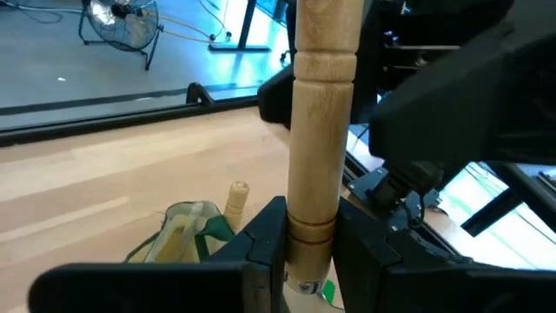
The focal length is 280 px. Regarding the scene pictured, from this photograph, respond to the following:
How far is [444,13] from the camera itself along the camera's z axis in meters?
0.123

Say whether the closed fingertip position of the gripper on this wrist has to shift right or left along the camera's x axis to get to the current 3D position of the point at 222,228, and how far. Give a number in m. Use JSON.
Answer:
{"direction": "left", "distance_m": 0.063}

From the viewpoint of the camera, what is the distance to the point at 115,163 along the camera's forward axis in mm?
443

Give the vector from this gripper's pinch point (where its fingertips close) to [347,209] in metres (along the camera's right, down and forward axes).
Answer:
(0.012, -0.003, -0.019)

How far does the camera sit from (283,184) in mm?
530

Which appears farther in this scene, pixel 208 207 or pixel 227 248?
pixel 208 207

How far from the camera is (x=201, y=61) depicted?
264.0 cm

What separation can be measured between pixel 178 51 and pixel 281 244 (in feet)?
9.534

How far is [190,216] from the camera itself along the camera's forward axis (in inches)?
10.32

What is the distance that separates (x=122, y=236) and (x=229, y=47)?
2967 millimetres

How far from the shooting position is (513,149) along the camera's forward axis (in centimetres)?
7.6

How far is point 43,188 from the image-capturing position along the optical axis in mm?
376

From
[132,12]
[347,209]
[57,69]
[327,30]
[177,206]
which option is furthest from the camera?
[132,12]

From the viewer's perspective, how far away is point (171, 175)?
0.462 meters

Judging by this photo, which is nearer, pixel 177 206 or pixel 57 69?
pixel 177 206

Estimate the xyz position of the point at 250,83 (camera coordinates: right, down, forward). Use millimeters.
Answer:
(-283, -713, 2661)

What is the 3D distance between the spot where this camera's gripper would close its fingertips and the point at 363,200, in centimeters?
45.9

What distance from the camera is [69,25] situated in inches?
90.35

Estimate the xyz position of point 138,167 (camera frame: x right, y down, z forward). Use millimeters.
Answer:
(-229, 13, 452)

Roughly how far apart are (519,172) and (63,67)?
2526 millimetres

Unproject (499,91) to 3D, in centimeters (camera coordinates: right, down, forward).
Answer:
(5.3, -1.7, 6.8)

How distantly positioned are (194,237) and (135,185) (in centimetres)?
21.7

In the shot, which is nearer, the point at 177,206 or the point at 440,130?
the point at 440,130

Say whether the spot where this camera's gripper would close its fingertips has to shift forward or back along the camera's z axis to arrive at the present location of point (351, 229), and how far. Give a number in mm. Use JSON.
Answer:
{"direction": "back", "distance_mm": 33}

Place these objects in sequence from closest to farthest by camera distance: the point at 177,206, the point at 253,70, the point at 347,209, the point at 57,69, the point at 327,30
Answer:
the point at 327,30, the point at 347,209, the point at 177,206, the point at 57,69, the point at 253,70

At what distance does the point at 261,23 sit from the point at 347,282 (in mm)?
4064

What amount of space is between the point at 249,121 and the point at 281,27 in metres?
3.679
